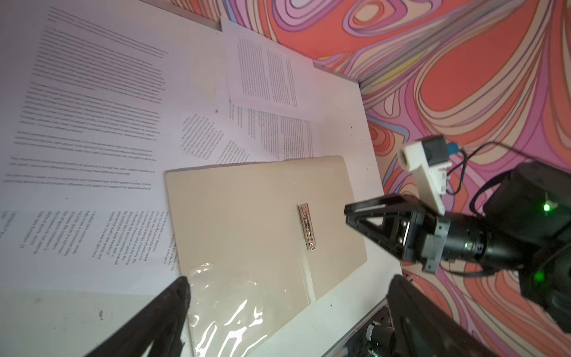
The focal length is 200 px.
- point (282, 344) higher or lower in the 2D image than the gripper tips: lower
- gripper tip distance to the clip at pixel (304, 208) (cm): 40.0
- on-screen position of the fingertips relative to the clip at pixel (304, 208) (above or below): below
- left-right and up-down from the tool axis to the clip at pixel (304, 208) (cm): right by 5.0, down by 20.0
